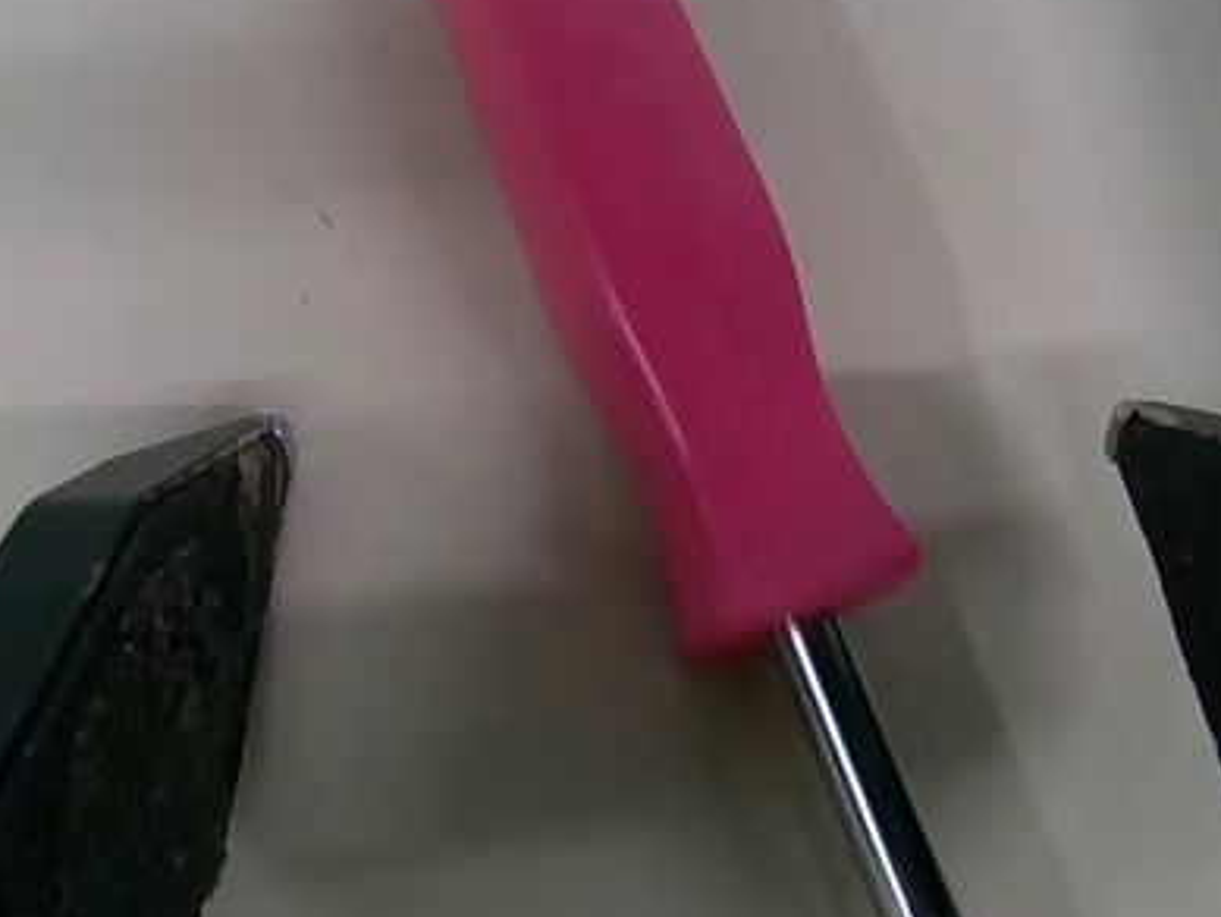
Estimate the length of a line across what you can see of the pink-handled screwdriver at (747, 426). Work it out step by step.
Real span ≈ 1.6 cm
Edge pixels: (635, 471), (825, 396)
Apparent span = √((825 − 635)² + (471 − 396)²) = 204 px
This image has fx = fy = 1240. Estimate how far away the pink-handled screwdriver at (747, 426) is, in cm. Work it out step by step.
Depth = focal length × real span ÷ apparent span = 1240 × 1.6 ÷ 204 = 9.7 cm
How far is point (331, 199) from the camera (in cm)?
11.9
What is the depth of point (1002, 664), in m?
0.106
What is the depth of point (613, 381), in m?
0.101
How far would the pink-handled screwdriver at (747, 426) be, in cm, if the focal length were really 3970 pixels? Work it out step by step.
Depth = focal length × real span ÷ apparent span = 3970 × 1.6 ÷ 204 = 31.1 cm
